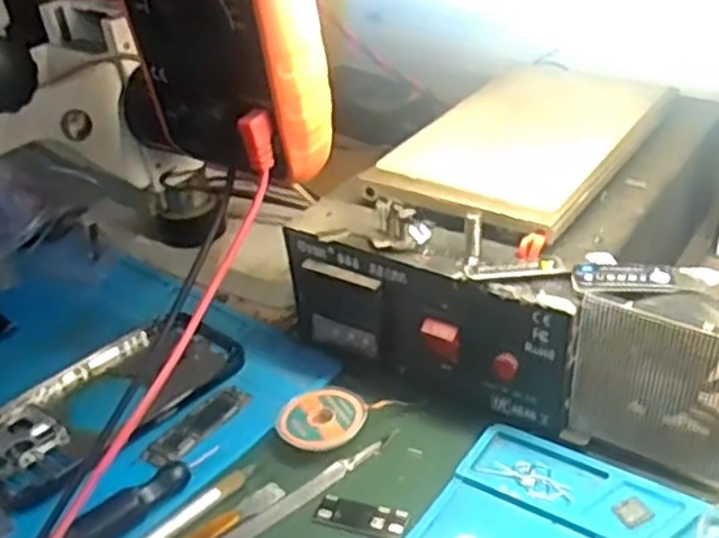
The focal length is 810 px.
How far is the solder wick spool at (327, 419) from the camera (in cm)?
42.3
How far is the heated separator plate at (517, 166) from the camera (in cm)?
46.4
